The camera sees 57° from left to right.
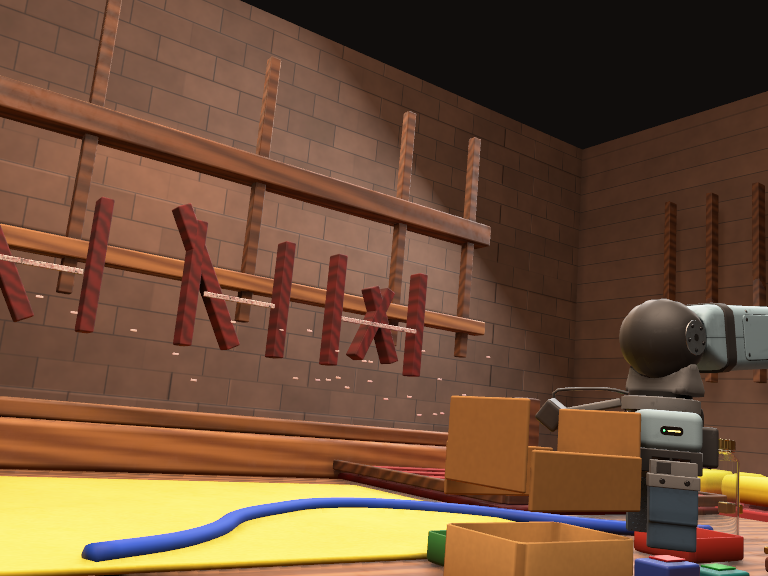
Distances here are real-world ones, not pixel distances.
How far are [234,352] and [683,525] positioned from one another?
96.95 inches

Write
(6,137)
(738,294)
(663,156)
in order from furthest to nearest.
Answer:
1. (663,156)
2. (738,294)
3. (6,137)

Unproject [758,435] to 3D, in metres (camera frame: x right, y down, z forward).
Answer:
(1.680, 0.661, 3.193)

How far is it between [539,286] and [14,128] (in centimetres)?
269.5

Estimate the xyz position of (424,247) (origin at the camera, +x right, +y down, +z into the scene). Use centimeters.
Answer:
(20.1, -20.1, 354.0)

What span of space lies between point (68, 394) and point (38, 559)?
80.26 inches

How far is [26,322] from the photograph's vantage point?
2.466 m

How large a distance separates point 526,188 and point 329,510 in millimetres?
3129

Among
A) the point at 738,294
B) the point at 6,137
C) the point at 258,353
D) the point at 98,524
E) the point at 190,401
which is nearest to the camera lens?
the point at 98,524

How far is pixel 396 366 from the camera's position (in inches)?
132.62

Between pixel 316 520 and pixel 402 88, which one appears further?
pixel 402 88

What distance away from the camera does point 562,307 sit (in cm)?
409.5

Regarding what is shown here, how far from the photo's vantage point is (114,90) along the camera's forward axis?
272.2 cm

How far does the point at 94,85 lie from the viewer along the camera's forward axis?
6.317ft

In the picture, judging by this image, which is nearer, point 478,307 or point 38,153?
point 38,153

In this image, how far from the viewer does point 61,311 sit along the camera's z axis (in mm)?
2535

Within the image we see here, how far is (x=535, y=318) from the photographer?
3.955m

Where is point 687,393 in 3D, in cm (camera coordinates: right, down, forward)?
(27.5, 9.5, 64.4)

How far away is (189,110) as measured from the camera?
2890 mm

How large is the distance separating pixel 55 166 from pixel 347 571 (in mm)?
2270

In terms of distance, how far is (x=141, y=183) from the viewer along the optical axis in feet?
9.013

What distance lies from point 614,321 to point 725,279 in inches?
25.77

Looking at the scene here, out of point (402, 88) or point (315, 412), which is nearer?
point (315, 412)
